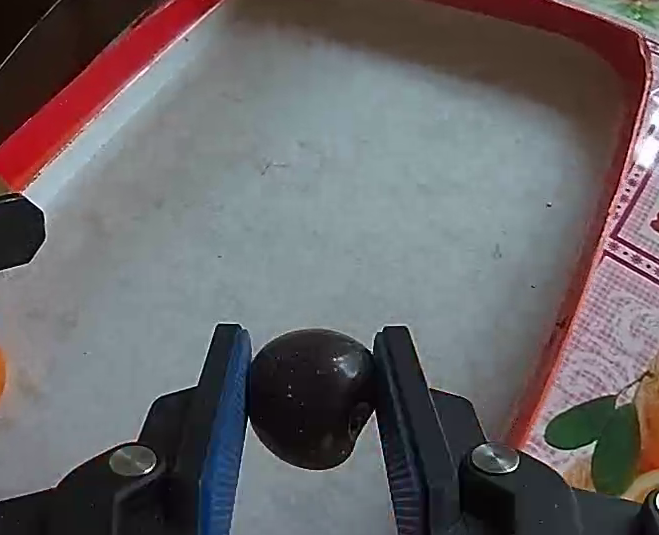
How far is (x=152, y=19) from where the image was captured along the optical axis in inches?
9.94

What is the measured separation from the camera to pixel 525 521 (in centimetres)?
7.0

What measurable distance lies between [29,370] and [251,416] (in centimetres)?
11.6

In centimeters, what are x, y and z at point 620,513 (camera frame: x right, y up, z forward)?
(3.9, -3.4, 7.2)

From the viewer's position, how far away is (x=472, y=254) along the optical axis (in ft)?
0.649

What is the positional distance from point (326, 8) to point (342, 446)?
0.227 meters

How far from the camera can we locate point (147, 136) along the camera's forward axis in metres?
0.247

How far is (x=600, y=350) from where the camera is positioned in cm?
17.5

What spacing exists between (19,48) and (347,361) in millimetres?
383

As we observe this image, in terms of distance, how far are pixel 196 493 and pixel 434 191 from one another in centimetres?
15.7

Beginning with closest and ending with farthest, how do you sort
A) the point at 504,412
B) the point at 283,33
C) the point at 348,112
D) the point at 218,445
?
the point at 218,445
the point at 504,412
the point at 348,112
the point at 283,33

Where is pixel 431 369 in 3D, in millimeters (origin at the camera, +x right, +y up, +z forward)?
(30, -30, 177)

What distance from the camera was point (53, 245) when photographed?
0.219 metres

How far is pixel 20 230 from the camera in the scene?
143 millimetres

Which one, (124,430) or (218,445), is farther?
(124,430)

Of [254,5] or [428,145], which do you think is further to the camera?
[254,5]

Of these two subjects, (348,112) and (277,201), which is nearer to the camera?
(277,201)

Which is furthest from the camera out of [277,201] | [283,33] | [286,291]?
[283,33]

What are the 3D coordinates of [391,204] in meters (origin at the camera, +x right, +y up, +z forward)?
(0.022, 0.022, 0.213)

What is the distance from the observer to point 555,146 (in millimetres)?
219

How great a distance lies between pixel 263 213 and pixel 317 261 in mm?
29

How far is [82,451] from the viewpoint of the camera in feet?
0.563

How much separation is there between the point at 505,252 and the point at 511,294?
0.053ft
